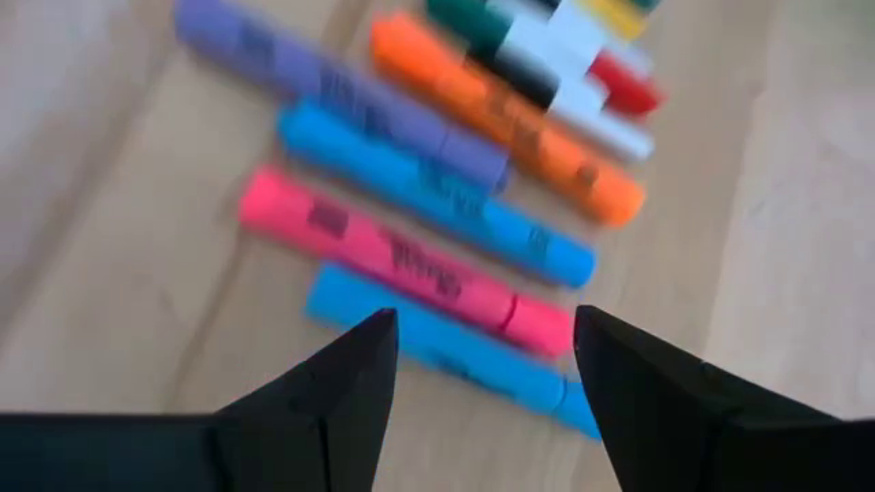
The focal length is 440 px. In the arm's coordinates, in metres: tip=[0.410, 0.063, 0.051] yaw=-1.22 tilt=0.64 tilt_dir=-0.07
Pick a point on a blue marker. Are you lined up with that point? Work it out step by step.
Blue marker: pixel (438, 343)
Spot straight below the gripper: (440, 328)
Error right in the picture ≈ -0.001 m
Error up in the picture ≈ -0.005 m
Picture right, in the arm's axes = (cos(yaw), sin(yaw)) = (cos(-1.22), sin(-1.22)) = (0.344, -0.939)
Picture up, in the arm's axes = (-sin(yaw), cos(yaw)) = (0.939, 0.344)
Move = error right × picture right + error up × picture up = -0.001 × (0.344, -0.939) + (-0.005) × (0.939, 0.344) = (-0.005, -0.001) m
Target = tip + move = (0.410, 0.063) + (-0.005, -0.001) = (0.405, 0.062) m
Distance to move = √((-0.005)² + (-0.001)²) = 0.005 m
Lined up (within 0.02 m)? 0.005 < 0.02, so yes
